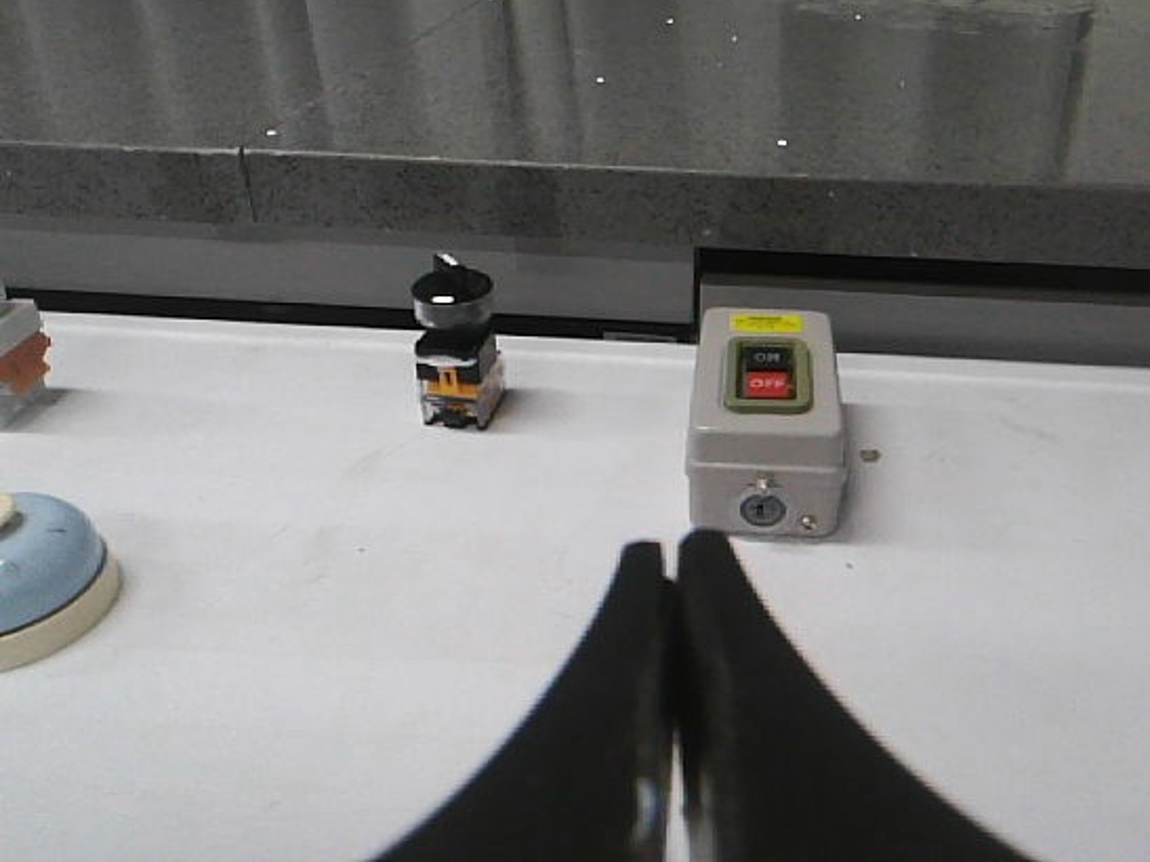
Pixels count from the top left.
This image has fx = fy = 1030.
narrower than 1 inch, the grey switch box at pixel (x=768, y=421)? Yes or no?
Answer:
No
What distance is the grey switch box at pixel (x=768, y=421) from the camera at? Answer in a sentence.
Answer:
Its depth is about 15.1 inches.
